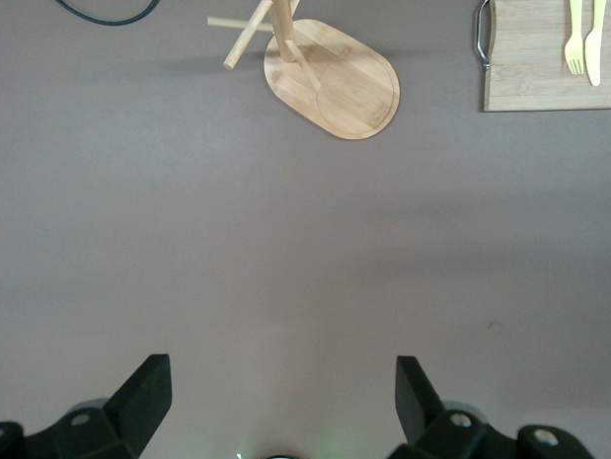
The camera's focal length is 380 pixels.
The spot at pixel x=299, y=205 — depth in meters? 0.629 meters
Could you estimate how far the rack near x=283, y=32 is from the camera in meters? 0.451 meters
Along the viewing direction, how far away is the spot at pixel x=458, y=147 in meters? 0.613 meters
Next: the spot at pixel x=3, y=391 or the spot at pixel x=356, y=21, which is closer to the camera? the spot at pixel x=356, y=21
What's the distance from my viewpoint to the spot at pixel x=130, y=370 in meters? 0.678 meters
Along the viewing direction, how far away is the spot at pixel x=29, y=396 in meters? 0.687 meters
